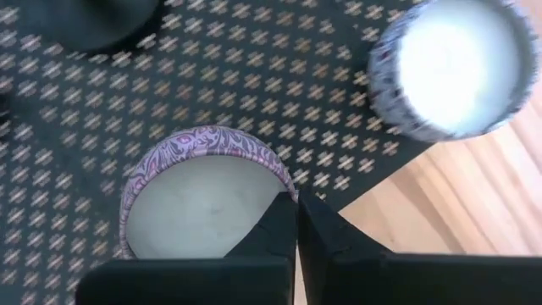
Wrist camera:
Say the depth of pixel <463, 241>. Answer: approx. 298 mm
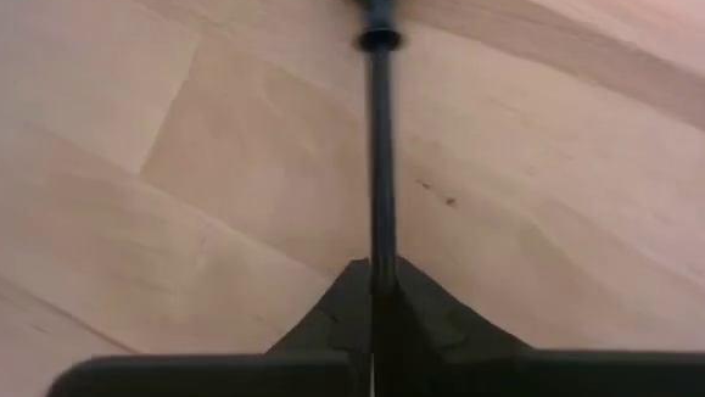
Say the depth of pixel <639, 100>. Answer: approx. 102 mm
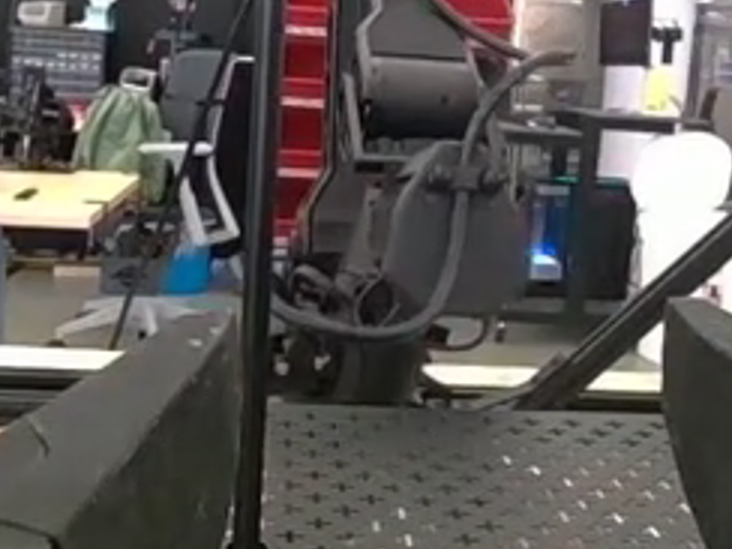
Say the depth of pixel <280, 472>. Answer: approx. 545 mm
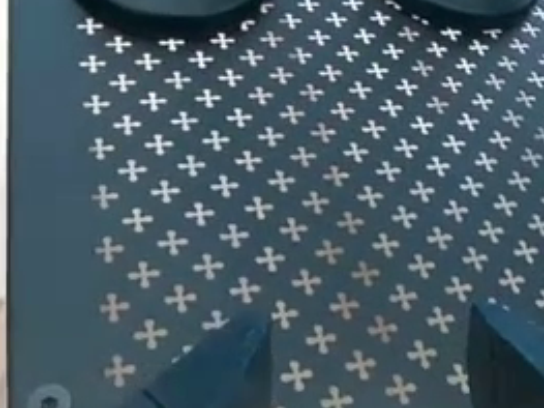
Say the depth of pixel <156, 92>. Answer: approx. 200 mm
